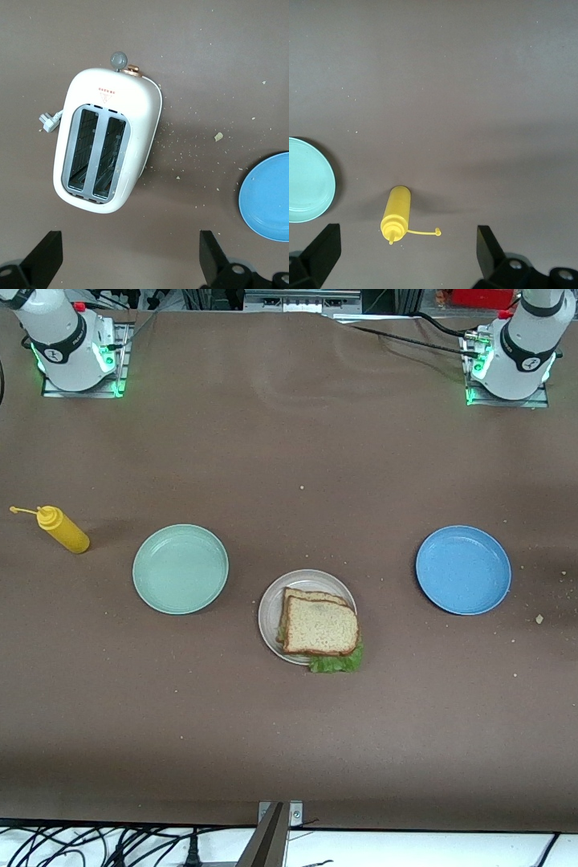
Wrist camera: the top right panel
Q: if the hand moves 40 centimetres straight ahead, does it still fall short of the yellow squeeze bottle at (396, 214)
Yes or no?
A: no
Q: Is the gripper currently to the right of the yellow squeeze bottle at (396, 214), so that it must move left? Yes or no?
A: yes
